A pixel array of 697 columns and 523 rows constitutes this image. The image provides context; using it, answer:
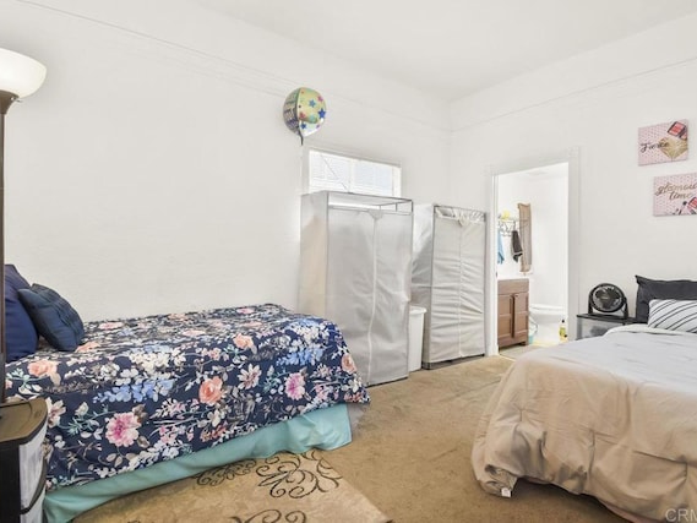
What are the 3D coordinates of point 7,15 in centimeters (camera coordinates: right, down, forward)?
(-205, -148, 224)

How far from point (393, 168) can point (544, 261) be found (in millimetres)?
3193

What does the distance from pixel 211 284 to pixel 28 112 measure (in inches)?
62.3

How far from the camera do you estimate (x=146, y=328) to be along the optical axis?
2333 millimetres

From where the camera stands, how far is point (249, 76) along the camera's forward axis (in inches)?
124

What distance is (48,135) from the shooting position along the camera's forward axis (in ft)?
7.75

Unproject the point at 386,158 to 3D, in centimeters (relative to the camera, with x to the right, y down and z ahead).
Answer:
(40, -110, 414)

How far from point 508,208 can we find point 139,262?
5.11m

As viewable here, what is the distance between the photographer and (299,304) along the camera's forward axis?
11.3 feet

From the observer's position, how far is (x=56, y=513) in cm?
155

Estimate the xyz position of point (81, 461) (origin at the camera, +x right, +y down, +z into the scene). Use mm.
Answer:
(-1117, 834, 1565)

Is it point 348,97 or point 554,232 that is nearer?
point 348,97

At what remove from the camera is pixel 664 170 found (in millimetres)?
3229

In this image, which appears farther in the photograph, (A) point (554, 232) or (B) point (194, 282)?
(A) point (554, 232)

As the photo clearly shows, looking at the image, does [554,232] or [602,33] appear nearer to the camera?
[602,33]

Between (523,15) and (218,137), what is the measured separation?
8.53ft

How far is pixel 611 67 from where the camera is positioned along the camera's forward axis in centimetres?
352

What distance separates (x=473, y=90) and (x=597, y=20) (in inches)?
56.5

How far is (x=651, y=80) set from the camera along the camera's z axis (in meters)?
3.32

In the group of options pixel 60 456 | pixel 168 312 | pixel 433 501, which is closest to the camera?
pixel 60 456

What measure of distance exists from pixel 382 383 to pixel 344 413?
104 cm

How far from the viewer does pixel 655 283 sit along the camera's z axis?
2.99m

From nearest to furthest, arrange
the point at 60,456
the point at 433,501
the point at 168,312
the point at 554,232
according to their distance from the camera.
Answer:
the point at 60,456, the point at 433,501, the point at 168,312, the point at 554,232
